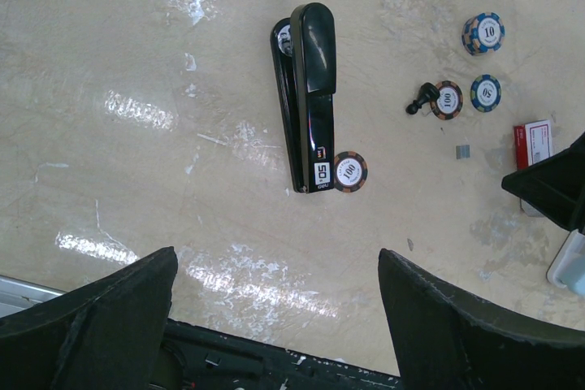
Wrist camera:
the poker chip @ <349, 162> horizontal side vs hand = Right
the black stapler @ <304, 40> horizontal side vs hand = Right
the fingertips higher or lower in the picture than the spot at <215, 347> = Higher
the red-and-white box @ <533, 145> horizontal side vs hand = Right
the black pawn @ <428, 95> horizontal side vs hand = Right
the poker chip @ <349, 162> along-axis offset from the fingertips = 16.9 cm
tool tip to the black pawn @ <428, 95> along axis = 22.4 cm
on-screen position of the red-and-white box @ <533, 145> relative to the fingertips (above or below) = Above
